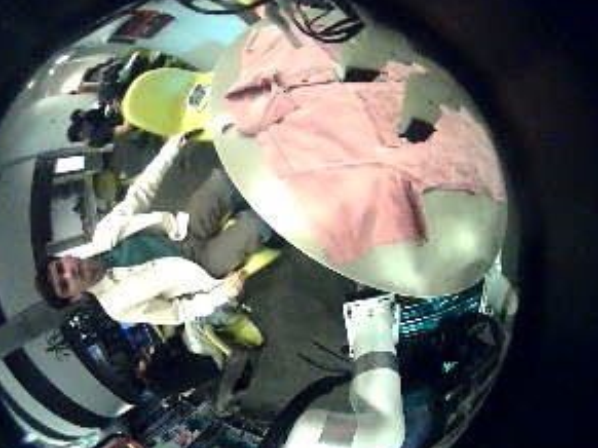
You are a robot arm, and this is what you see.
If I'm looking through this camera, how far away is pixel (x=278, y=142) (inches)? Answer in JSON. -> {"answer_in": 11.0}
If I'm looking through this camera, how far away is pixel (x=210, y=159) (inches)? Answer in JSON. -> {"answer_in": 51.7}
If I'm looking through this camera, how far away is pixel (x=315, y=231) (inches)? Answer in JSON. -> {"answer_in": 11.3}
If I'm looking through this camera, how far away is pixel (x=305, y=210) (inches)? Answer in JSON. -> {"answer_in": 11.3}
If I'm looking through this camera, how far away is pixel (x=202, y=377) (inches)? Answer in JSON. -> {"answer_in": 25.1}
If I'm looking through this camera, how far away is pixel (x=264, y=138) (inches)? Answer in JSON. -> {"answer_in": 11.1}
